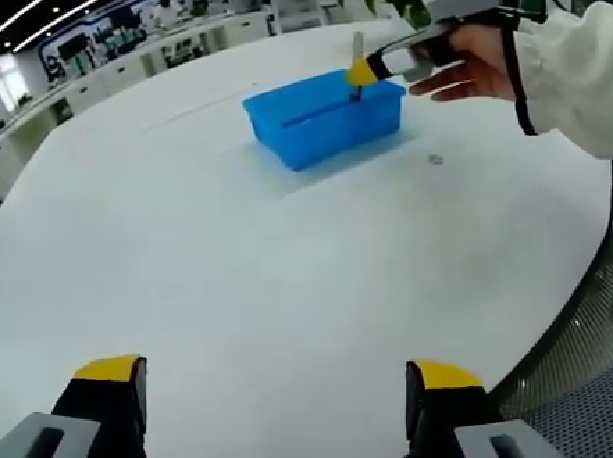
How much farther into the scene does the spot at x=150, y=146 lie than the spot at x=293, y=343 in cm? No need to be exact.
23 cm

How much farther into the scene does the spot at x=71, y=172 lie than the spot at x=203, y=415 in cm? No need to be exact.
27 cm

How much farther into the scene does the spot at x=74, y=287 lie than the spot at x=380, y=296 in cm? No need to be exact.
3 cm

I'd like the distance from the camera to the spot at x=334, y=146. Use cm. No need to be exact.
31 cm

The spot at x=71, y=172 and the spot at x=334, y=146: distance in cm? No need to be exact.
49 cm

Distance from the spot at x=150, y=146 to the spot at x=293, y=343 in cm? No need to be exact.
39 cm

